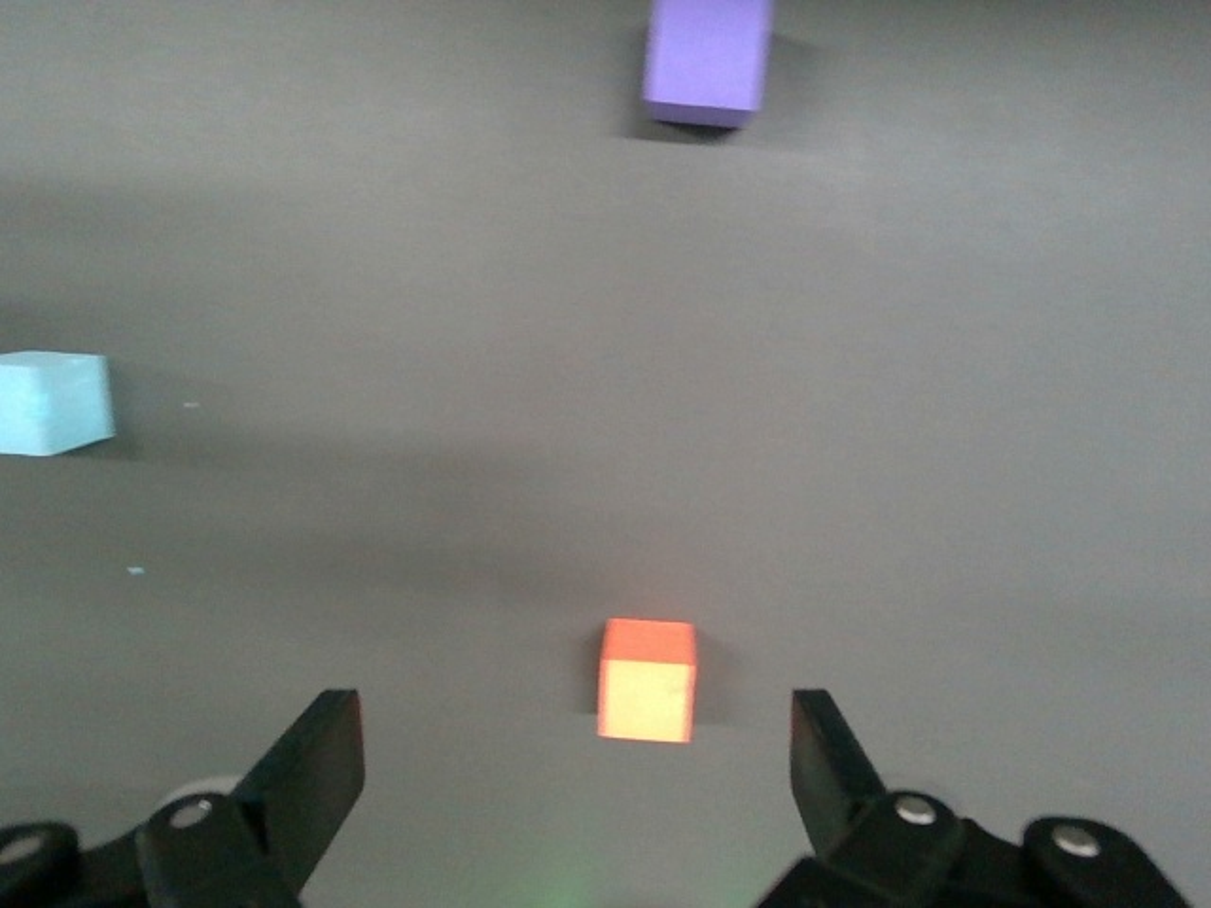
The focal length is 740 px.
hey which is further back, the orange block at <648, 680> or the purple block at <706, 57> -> orange block
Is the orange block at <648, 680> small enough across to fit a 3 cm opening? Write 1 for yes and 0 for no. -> 0
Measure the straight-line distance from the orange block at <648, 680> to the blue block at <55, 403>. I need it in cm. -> 45.4
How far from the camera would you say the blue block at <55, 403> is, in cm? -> 50.3
